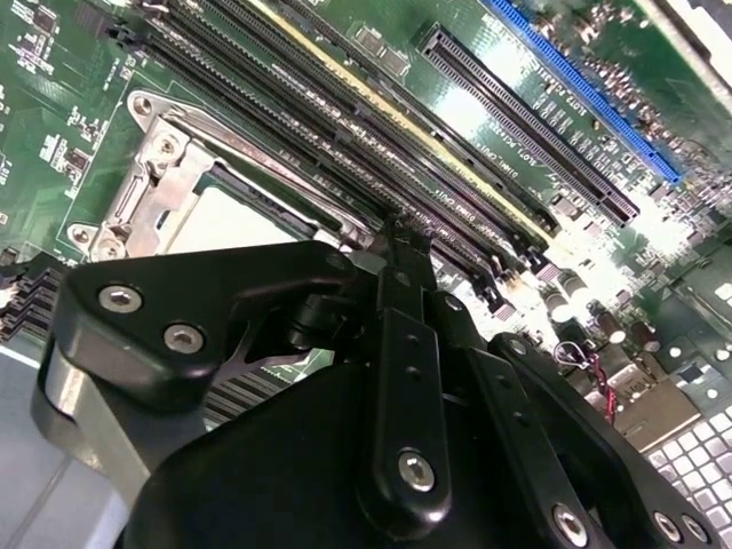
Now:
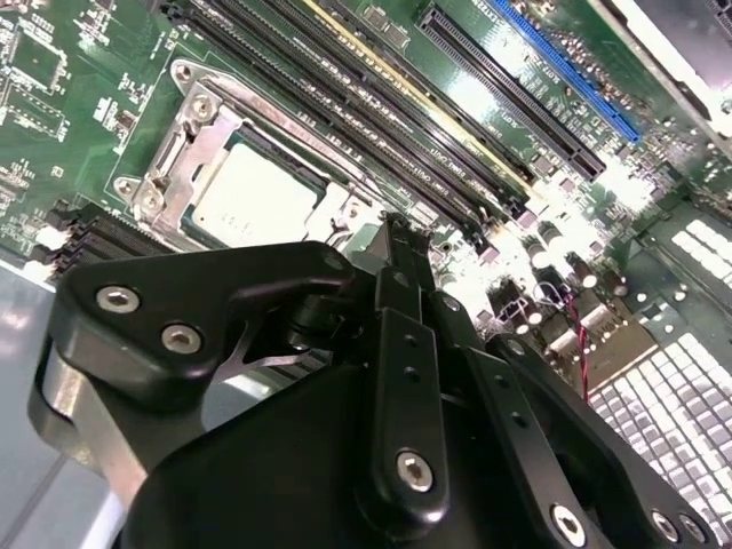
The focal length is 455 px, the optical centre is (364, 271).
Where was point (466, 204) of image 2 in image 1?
[475, 251]
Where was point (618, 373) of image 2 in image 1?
[653, 444]
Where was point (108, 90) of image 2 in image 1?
[55, 127]
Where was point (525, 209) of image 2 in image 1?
[546, 261]
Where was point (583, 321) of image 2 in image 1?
[610, 381]
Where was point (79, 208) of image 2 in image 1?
[28, 259]
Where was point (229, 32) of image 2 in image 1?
[196, 59]
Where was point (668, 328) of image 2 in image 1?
[711, 393]
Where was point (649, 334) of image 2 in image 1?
[688, 399]
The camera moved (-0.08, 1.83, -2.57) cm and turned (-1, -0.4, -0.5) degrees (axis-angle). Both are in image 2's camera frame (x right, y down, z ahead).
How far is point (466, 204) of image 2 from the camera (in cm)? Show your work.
In image 1: (475, 251)
Lens distortion: small
With the camera's turn undone = (475, 251) rotated by (1, 0.4, 0.5) degrees = (479, 244)
Disparity in y = 244 − 204 = 40 px
Pixels from centre = 244 − 271 = -27 px
Depth = (focal length × move down − pixels from centre × move ahead) / disparity = (455 × 1.83 − (-27) × (-2.57)) / 40 = (832.65 − 69.39) / 40 = 763.26 / 40 = 19.1 cm
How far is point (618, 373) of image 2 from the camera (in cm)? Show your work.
In image 1: (653, 444)
Lens distortion: small
With the camera's turn undone = (653, 444) rotated by (1, 0.4, 0.5) degrees = (654, 438)
Disparity in y = 438 − 373 = 65 px
Pixels from centre = 438 − 271 = 167 px
Depth = (focal length × move down − pixels from centre × move ahead) / disparity = (455 × 1.83 − 167 × (-2.57)) / 65 = (832.65 − (-429.19)) / 65 = 1261.84 / 65 = 19.4 cm
